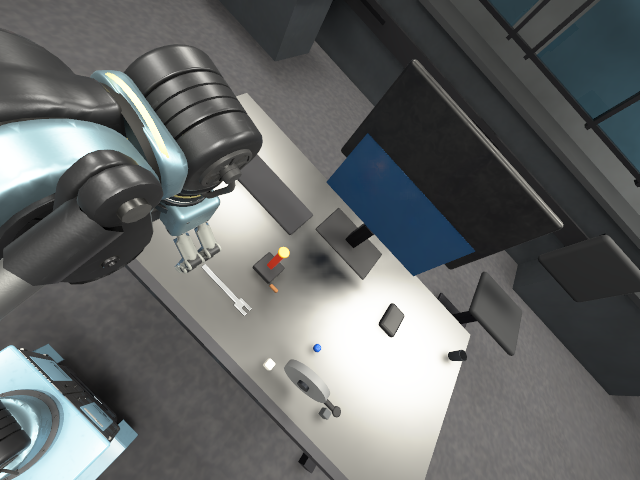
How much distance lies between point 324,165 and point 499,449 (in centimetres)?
271.8

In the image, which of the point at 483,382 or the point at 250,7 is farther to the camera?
the point at 250,7

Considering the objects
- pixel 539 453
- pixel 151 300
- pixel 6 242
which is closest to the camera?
pixel 6 242

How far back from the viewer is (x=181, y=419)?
1353 millimetres

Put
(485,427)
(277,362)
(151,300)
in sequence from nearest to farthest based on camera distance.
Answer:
(277,362) < (151,300) < (485,427)

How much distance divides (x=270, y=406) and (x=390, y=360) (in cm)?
53.3

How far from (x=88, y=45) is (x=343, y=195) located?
2204mm

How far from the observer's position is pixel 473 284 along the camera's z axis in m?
2.858

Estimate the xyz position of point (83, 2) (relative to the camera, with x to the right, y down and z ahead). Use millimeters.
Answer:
(-1741, -1748, 2041)

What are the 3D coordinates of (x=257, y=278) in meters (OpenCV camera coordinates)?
(-0.235, 0.144, 1.040)

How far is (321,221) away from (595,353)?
12.156 ft

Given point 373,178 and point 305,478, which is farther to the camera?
point 305,478

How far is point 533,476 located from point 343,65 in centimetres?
435.0

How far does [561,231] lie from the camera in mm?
2890

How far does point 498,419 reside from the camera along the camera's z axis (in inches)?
90.11

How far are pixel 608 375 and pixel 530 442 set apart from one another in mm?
1610

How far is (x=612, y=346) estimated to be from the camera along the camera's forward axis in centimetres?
287.4

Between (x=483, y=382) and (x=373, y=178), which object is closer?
(x=373, y=178)

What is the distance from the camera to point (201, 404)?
141.3 centimetres

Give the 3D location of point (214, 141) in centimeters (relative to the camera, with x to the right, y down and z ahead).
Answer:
(-6.9, -6.4, 18.1)

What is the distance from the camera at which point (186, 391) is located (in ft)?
4.612

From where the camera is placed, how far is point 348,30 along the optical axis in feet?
9.998

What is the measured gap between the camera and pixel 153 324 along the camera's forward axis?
4.771ft
